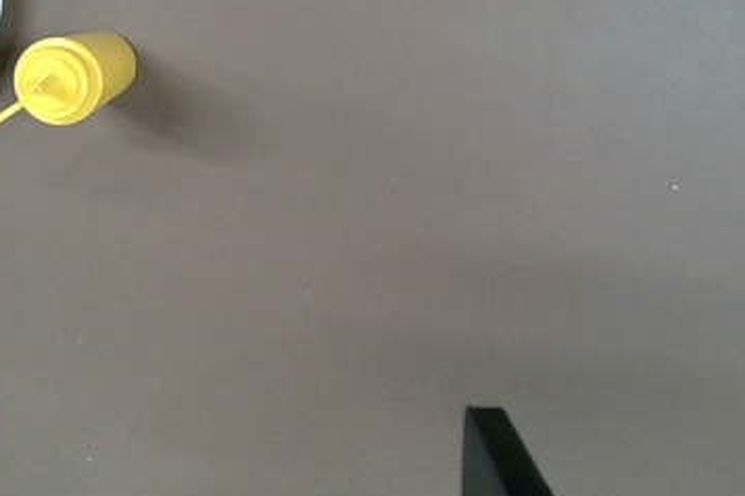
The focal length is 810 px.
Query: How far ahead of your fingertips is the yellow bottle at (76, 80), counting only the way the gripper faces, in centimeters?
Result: Approximately 27.2 centimeters
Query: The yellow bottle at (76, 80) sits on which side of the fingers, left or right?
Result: Left
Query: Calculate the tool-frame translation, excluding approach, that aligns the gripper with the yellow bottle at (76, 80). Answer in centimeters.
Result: Left: 9.8 centimeters / up: 5.5 centimeters
